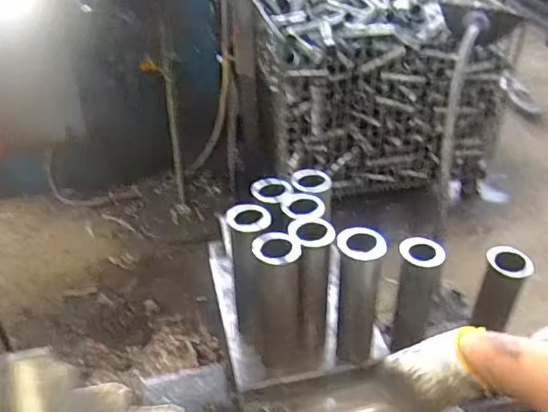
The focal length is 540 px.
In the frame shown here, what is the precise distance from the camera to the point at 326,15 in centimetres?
203.2

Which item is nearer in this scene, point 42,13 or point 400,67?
point 400,67

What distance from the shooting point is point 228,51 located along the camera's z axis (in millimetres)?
2169

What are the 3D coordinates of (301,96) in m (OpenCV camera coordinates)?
(0.102, -0.404, 1.992)

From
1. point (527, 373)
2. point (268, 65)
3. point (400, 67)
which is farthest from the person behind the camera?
point (268, 65)

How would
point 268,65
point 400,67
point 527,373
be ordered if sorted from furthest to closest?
point 268,65 > point 400,67 > point 527,373

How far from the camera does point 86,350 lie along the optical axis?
170.7 centimetres

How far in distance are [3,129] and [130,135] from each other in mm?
544

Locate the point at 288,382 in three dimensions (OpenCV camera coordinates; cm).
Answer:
(1.6, 19.8, 60.7)

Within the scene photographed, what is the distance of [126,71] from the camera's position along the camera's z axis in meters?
2.216

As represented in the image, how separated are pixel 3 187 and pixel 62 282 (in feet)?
2.117

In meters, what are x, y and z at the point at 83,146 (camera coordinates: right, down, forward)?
(-0.828, -0.256, 2.346)

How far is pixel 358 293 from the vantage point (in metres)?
0.562

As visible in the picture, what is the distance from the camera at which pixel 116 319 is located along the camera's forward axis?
182.3cm

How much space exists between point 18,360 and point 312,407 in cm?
30.7

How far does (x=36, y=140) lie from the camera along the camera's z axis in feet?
7.711

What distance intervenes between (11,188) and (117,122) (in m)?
0.567

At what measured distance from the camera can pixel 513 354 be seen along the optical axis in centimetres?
42.0

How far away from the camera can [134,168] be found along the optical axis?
2.385 meters

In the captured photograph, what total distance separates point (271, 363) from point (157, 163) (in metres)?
1.872

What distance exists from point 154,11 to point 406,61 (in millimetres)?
963

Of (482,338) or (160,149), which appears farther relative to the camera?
(160,149)

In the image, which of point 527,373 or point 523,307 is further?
point 523,307
